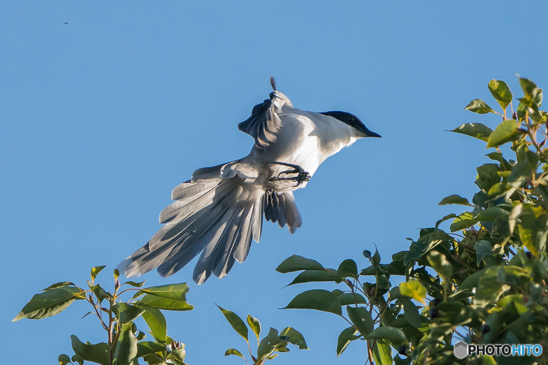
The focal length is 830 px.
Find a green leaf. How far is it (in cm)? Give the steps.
Pixel: (50, 302)
Endpoints: (12, 320), (83, 290)
Size in the image = √((83 − 12)² + (320 − 290)²) = 77 px
Real size ≈ 8.5 cm
Depth = focal length × real size / size in the image = 830 × 8.5 / 77 = 91.6 cm
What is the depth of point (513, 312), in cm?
77.0
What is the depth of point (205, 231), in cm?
132.0
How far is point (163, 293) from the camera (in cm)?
90.1
